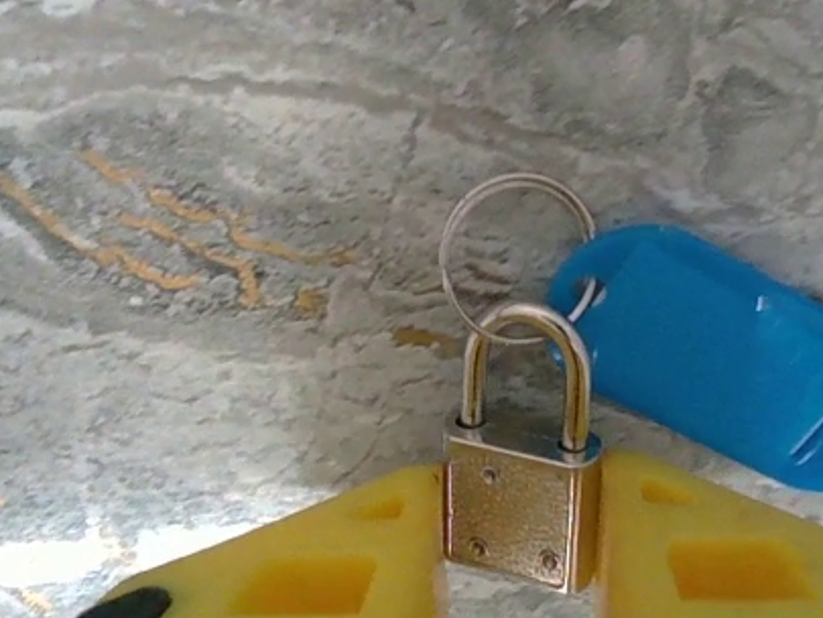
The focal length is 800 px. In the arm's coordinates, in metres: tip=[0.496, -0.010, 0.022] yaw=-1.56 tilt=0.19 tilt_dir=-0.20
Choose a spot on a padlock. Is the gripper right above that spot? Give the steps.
Padlock: pixel (513, 517)
Where the gripper would land: (519, 500)
Error right in the image ≈ -0.001 m
Error up in the image ≈ 0.001 m
Image right, in the arm's axes = (cos(yaw), sin(yaw)) = (cos(-1.56), sin(-1.56)) = (0.011, -1.000)
Image up, in the arm's axes = (-sin(yaw), cos(yaw)) = (1.000, 0.011)
Move = error right × image right + error up × image up = -0.001 × (0.011, -1.000) + 0.001 × (1.000, 0.011) = (0.001, 0.001) m
Target = tip + move = (0.496, -0.010) + (0.001, 0.001) = (0.497, -0.009) m
Length of the move = √(0.001² + 0.001²) = 0.001 m
Lined up (within 0.02 m)? 0.001 < 0.02, so yes
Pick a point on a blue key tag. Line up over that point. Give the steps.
Blue key tag: pixel (742, 358)
Where the gripper would land: (519, 500)
Error right in the image ≈ 0.025 m
Error up in the image ≈ 0.018 m
Image right, in the arm's axes = (cos(yaw), sin(yaw)) = (cos(-1.56), sin(-1.56)) = (0.011, -1.000)
Image up, in the arm's axes = (-sin(yaw), cos(yaw)) = (1.000, 0.011)
Move = error right × image right + error up × image up = 0.025 × (0.011, -1.000) + 0.018 × (1.000, 0.011) = (0.018, -0.025) m
Target = tip + move = (0.496, -0.010) + (0.018, -0.025) = (0.514, -0.035) m
Length of the move = √(0.018² + (-0.025)²) = 0.031 m
Lined up before moving (within 0.02 m)? 0.031 ≥ 0.02, so no
